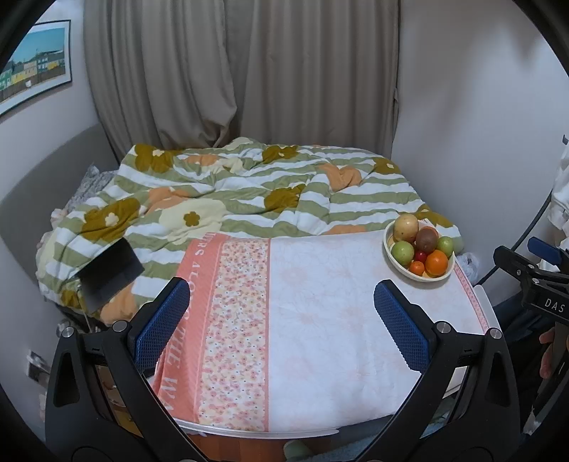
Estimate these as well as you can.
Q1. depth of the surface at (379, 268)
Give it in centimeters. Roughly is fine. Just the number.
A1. 44

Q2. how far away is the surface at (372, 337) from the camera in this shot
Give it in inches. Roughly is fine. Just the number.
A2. 13

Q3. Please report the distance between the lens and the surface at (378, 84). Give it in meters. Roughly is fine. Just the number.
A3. 1.21

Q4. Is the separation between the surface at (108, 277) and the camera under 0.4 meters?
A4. no

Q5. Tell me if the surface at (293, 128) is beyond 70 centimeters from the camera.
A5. yes

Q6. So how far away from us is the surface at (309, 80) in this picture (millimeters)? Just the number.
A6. 1217

